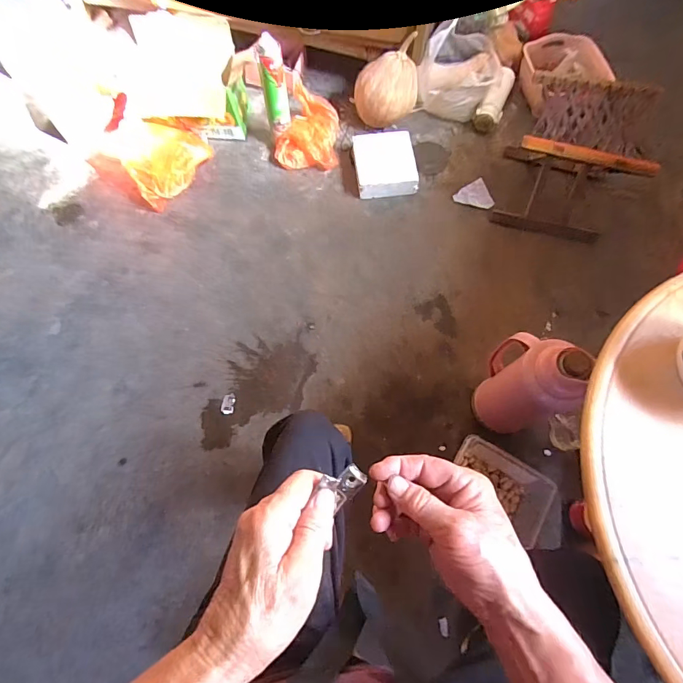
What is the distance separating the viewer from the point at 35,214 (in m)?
1.153

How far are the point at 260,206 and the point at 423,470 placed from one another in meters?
1.030

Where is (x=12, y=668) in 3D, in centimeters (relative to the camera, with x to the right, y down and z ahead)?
(-64.3, 64.0, 80.4)

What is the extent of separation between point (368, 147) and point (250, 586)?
1136 millimetres

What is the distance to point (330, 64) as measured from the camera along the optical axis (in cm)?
126.5

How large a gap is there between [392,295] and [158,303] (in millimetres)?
610

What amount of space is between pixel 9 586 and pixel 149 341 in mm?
576

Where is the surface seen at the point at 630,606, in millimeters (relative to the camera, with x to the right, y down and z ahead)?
(289, 265, 411)

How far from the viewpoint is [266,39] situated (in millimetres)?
943

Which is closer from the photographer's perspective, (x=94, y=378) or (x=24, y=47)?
(x=94, y=378)

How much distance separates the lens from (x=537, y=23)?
117.2 centimetres

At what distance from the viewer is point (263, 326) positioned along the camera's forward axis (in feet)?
3.446

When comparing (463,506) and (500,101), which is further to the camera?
(500,101)

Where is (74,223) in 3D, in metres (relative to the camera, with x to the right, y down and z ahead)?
(-0.737, -0.324, 1.132)

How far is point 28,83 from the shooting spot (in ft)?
3.977

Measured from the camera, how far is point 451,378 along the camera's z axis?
99.2 cm

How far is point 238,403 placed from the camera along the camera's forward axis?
3.235ft

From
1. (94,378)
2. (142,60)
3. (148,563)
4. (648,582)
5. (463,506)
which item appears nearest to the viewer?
(463,506)

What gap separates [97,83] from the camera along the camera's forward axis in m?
1.159

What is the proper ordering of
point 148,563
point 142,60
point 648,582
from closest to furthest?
point 648,582 < point 148,563 < point 142,60

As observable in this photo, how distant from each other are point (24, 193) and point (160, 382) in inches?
28.03

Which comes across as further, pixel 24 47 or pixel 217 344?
pixel 24 47

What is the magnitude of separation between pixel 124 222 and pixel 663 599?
51.70 inches
